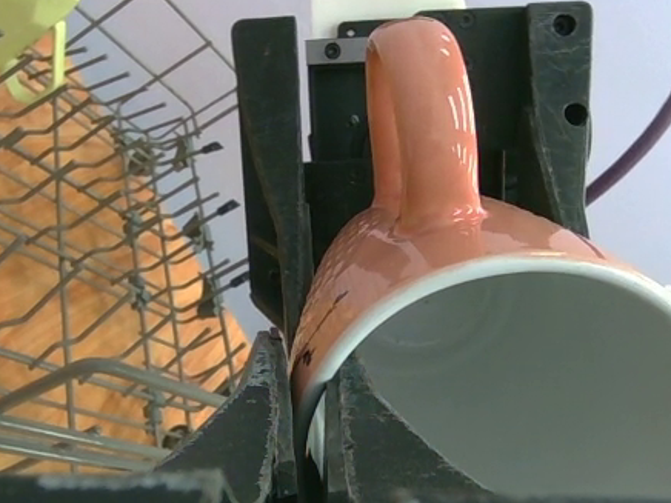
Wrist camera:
Counting sideways only, which of the handle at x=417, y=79 or the pink mug sits farther from the right side of the frame?
The handle.

With a barrier placed midway between the handle and the pink mug, which side of it in the image, right or left, would the arm reach to grab the pink mug?
Right.

